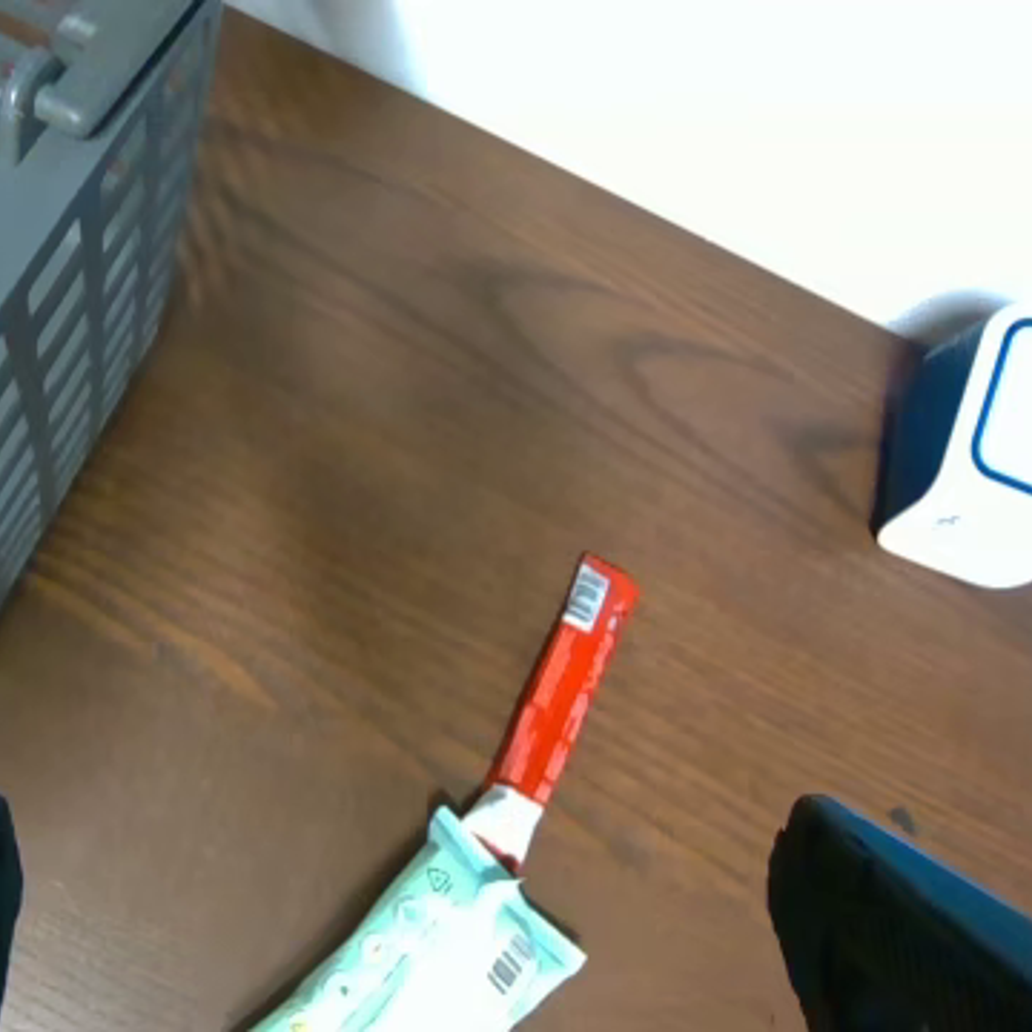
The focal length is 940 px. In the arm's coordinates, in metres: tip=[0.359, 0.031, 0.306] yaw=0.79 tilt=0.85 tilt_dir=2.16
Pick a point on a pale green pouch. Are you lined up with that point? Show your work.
Pale green pouch: at (448, 964)
Where the gripper would land if it went straight down: (207, 865)
Offset right in the image ≈ 0.096 m
Offset up in the image ≈ -0.036 m
Image right, in the arm's axes = (cos(yaw), sin(yaw)) = (cos(0.79), sin(0.79)) = (0.704, 0.710)
Image up, in the arm's axes = (-sin(yaw), cos(yaw)) = (-0.710, 0.704)
Move = offset right × image right + offset up × image up = 0.096 × (0.704, 0.710) + (-0.036) × (-0.710, 0.704) = (0.093, 0.043) m
Target = tip + move = (0.359, 0.031) + (0.093, 0.043) = (0.452, 0.074) m
Length of the move = √(0.093² + 0.043²) = 0.102 m
Lined up (within 0.02 m)? 0.102 ≥ 0.02, so no
